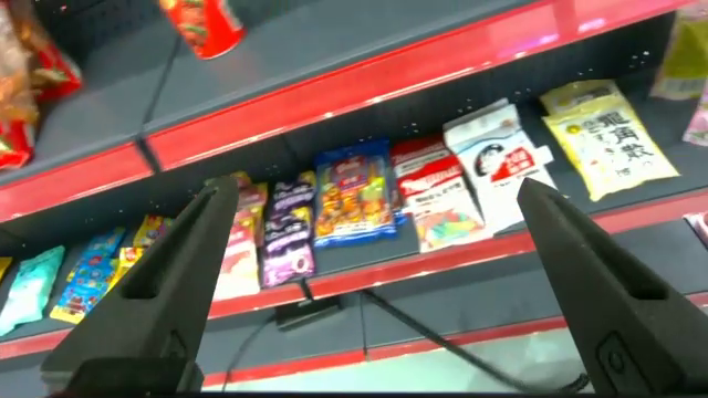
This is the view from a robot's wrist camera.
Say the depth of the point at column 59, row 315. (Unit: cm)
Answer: 80.1 cm
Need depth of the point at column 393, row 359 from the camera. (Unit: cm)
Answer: 103.5 cm
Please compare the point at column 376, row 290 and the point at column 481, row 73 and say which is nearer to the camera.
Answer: The point at column 481, row 73
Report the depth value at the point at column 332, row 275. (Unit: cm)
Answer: 68.7 cm
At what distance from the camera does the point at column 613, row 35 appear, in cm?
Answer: 66.0 cm
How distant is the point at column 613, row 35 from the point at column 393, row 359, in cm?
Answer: 91.4 cm
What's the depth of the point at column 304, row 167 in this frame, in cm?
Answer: 85.8 cm
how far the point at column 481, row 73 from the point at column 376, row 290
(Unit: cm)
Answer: 64.7 cm
